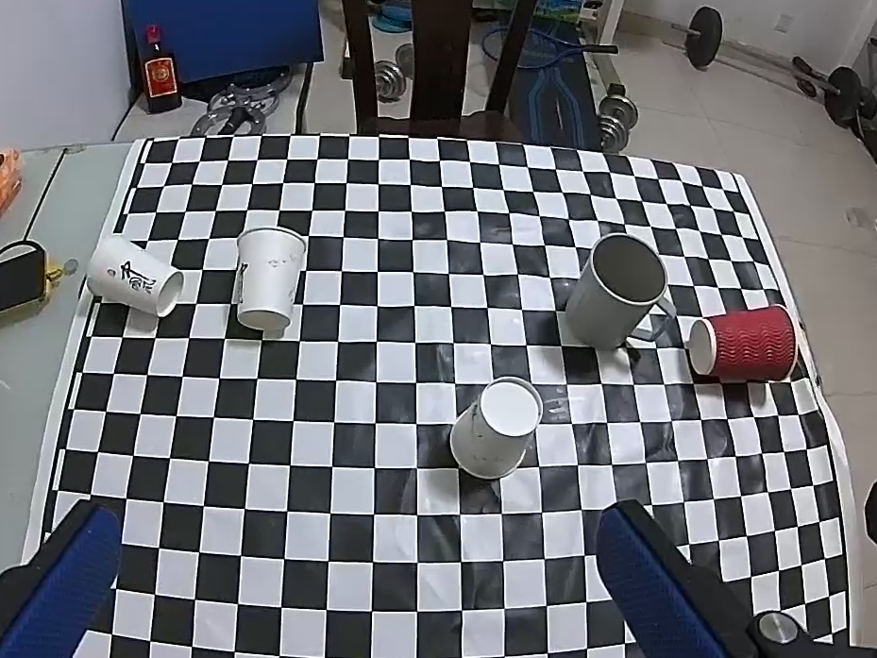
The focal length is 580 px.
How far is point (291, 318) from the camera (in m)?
0.58
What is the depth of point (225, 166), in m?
0.69
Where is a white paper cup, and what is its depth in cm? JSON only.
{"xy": [122, 271], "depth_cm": 54.6}
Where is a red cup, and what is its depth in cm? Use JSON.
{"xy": [751, 344], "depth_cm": 49.0}
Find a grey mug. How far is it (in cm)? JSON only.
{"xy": [604, 322], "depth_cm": 52.3}
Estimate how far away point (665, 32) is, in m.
2.09
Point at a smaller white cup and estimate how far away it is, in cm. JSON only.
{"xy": [274, 254], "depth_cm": 54.8}
